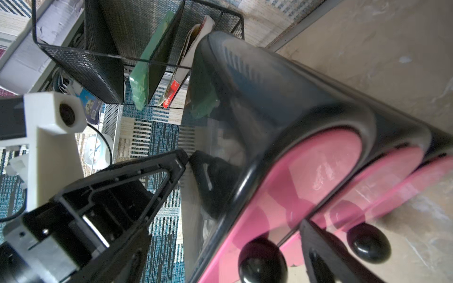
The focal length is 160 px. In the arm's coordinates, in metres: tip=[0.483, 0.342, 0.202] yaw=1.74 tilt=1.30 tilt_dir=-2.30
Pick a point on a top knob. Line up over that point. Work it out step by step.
Top knob: at (262, 264)
Going straight down, the gripper lands at: (250, 229)
Error right in the picture ≈ 0.002 m
Error up in the picture ≈ -0.018 m
Picture right, in the arm's axes = (cos(yaw), sin(yaw)) = (cos(1.74), sin(1.74)) = (-0.168, 0.986)
Picture up, in the arm's axes = (-sin(yaw), cos(yaw)) = (-0.986, -0.168)
Move = error right × picture right + error up × picture up = 0.002 × (-0.168, 0.986) + (-0.018) × (-0.986, -0.168) = (0.017, 0.005) m
Goal = tip + move = (0.483, 0.342) + (0.017, 0.005) = (0.500, 0.347) m
Distance to move = √(0.017² + 0.005²) = 0.018 m
Lined up before the move (within 0.02 m)? 0.018 < 0.02, so yes
